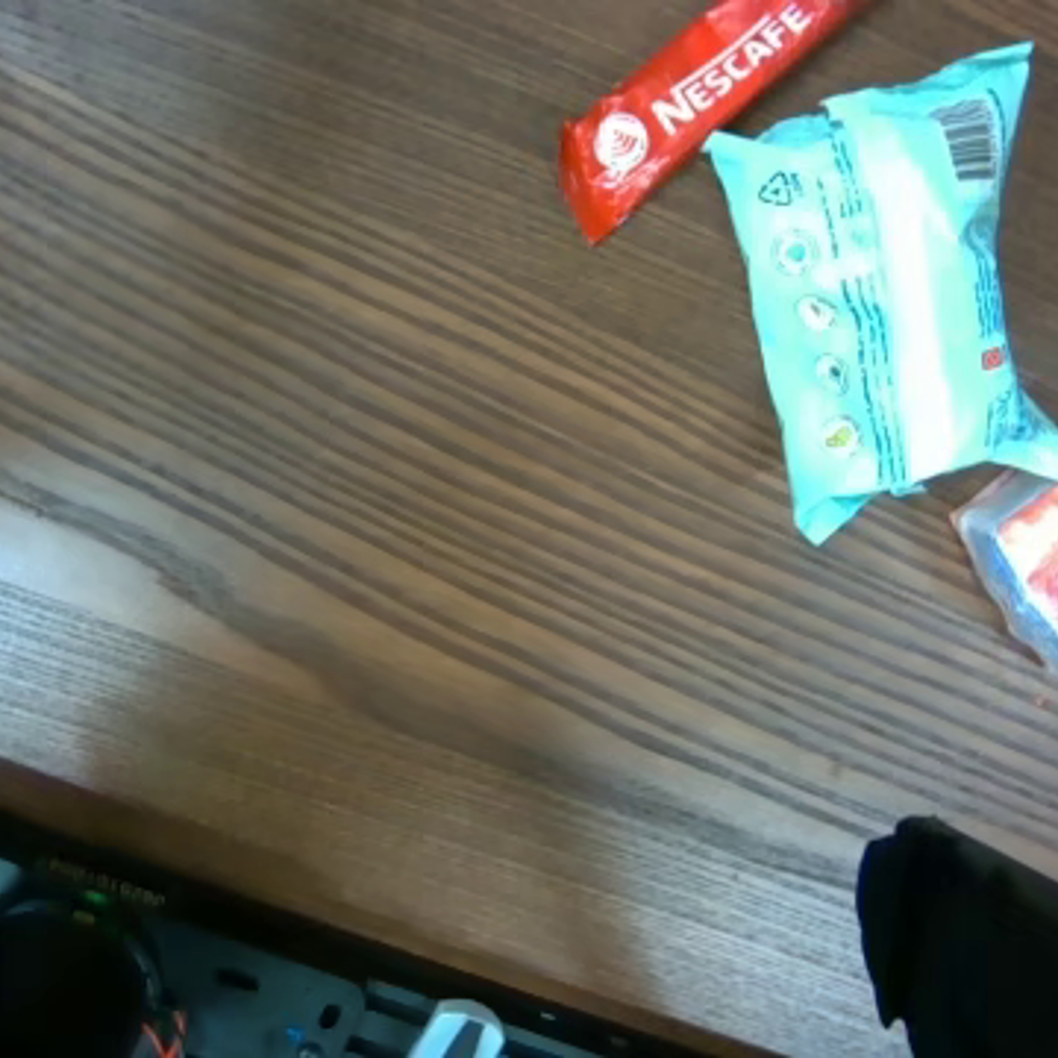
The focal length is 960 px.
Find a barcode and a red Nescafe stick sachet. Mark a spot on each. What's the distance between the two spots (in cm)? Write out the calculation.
Barcode: pixel (968, 127), depth ≈ 24.4 cm
Red Nescafe stick sachet: pixel (648, 127), depth ≈ 26.5 cm
Offset across the image ≈ 7.8 cm
Depth offset = 26.5 − 24.4 = 2.1 cm
Straight-line distance = √(offset across the image² + depth offset²) = √(7.8² + 2.1²) = 8.1 cm
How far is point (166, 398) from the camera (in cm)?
29.8
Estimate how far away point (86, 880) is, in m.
0.320
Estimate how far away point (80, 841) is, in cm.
34.1
